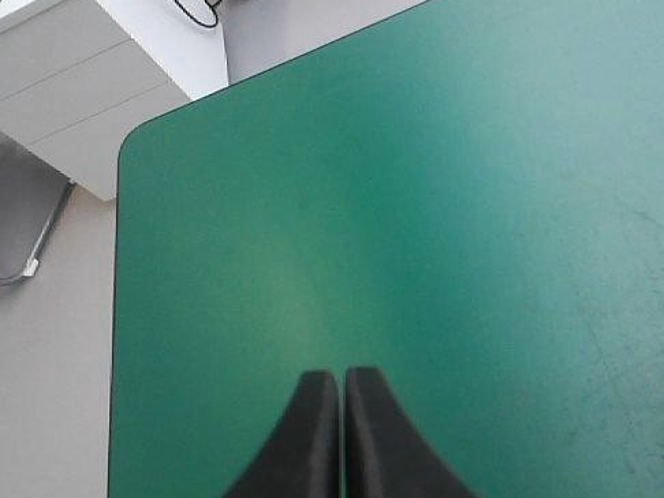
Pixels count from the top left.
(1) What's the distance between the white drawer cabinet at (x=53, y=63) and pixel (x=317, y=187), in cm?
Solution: ~101.5 cm
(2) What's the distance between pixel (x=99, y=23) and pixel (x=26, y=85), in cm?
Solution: ~23.0 cm
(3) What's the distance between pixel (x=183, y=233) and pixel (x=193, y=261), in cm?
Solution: ~3.1 cm
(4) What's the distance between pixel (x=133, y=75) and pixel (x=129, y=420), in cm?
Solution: ~105.4 cm
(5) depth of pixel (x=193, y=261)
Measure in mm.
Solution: Close to 557 mm.
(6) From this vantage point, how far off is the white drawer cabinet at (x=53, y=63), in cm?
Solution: I'd say 133.8 cm.
